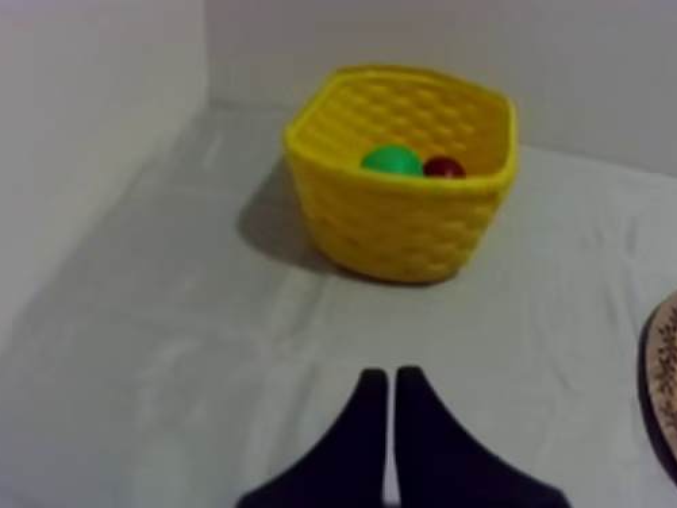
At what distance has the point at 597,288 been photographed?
0.429 metres

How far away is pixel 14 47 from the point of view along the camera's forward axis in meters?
0.356

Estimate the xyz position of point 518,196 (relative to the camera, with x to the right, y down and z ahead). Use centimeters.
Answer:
(19.6, -6.4, 54.9)

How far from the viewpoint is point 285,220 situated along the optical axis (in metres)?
0.524

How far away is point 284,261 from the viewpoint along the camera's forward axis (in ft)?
1.554

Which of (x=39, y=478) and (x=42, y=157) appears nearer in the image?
(x=39, y=478)

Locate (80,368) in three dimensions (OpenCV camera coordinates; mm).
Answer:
(-210, 91, 380)

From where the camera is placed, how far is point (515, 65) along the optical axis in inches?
24.19

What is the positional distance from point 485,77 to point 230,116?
0.360 meters

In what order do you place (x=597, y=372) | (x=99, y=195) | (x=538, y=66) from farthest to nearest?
1. (x=538, y=66)
2. (x=99, y=195)
3. (x=597, y=372)

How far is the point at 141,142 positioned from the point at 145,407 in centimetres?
36.2

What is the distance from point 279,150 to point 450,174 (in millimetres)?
232

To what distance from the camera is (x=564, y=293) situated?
1.402 feet

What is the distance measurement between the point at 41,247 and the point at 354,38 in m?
0.462

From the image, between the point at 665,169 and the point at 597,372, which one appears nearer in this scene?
the point at 597,372

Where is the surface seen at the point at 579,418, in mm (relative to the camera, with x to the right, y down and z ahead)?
(168, 116, 328)

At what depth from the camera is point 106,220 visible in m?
0.532

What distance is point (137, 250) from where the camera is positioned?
0.492 meters

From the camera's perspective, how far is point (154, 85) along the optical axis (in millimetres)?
597

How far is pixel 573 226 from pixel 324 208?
0.267 m

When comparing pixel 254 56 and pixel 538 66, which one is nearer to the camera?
pixel 538 66

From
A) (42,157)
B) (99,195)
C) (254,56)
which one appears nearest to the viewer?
(42,157)

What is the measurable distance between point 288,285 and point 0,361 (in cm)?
27.0
